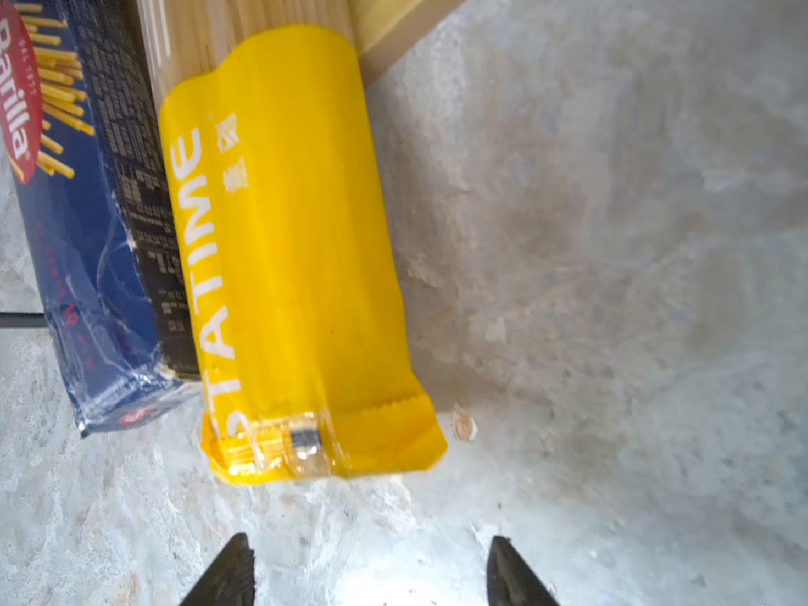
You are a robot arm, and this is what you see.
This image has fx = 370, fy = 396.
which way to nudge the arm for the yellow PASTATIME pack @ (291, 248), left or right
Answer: left
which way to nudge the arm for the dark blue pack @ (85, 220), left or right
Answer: left
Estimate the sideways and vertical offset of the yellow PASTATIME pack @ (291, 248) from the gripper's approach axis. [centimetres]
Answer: left: 2.7 cm, then up: 6.2 cm
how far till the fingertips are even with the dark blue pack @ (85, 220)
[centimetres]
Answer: 7.8 cm
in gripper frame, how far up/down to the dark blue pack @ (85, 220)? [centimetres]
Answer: up: 6.4 cm
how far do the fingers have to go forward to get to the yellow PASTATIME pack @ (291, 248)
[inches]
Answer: 1.7 in
